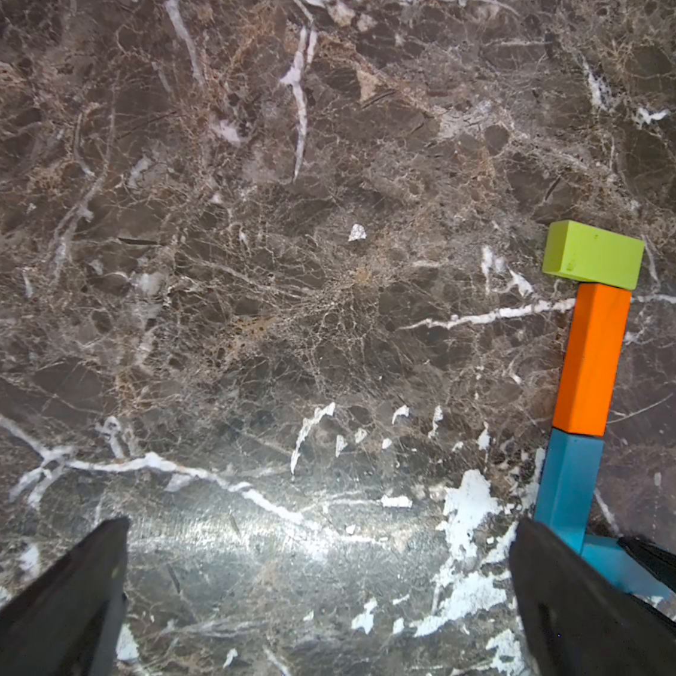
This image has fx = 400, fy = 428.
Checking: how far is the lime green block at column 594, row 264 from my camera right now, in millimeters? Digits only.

247

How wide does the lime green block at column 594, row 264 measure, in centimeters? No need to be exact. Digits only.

3

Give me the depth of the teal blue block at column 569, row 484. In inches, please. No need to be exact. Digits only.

10

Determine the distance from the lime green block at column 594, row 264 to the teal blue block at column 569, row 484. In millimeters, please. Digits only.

131

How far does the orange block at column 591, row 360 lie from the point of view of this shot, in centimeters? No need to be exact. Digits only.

25

